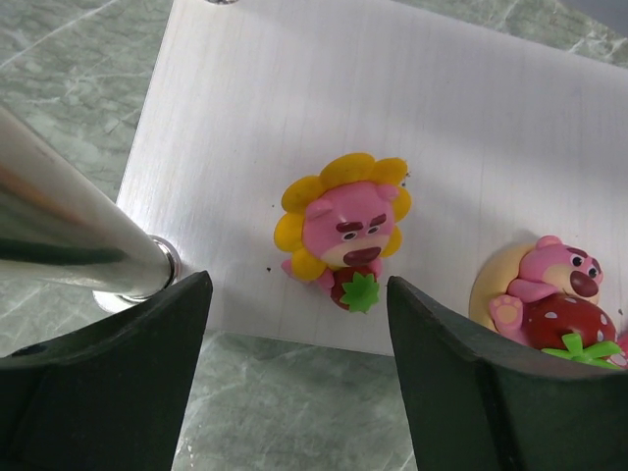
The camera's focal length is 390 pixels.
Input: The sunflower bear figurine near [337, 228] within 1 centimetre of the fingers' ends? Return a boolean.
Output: False
